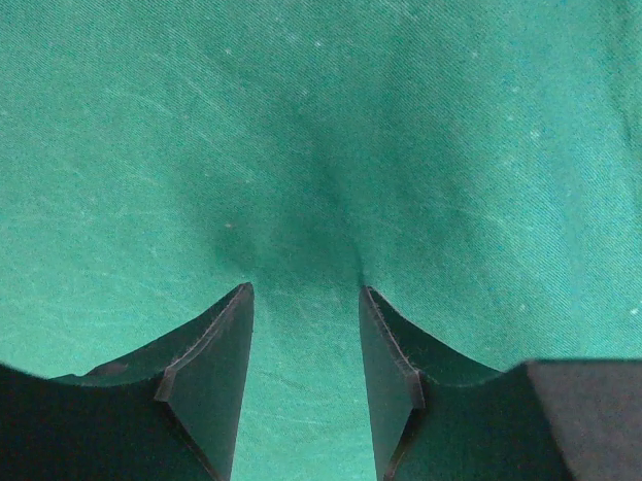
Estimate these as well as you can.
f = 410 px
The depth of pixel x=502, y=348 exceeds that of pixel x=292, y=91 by 3 cm.
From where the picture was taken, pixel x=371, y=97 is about 13 cm away.
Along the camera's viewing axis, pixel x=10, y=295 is 17 cm out.
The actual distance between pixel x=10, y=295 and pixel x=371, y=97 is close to 17 cm.
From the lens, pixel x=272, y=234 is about 15 cm away.
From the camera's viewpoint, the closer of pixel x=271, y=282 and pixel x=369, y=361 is pixel x=369, y=361.
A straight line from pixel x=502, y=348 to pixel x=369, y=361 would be 8 cm long.
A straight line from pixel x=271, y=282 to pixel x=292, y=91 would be 7 cm long.
